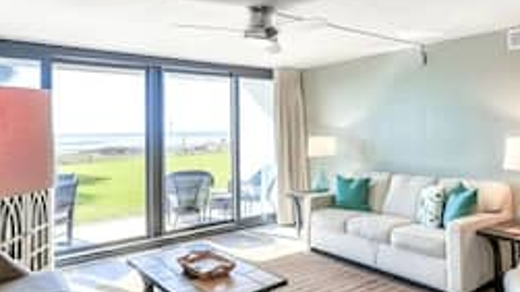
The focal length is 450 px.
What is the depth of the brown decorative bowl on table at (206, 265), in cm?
297.9
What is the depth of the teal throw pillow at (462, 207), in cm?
376.8
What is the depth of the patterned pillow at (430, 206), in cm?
397.5
